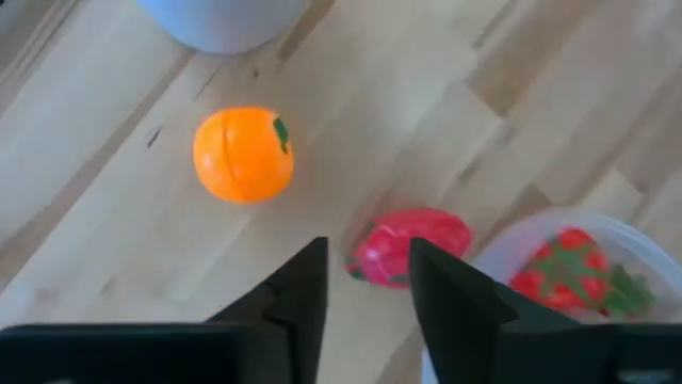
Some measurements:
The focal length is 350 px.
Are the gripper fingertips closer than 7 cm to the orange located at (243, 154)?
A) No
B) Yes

A) No

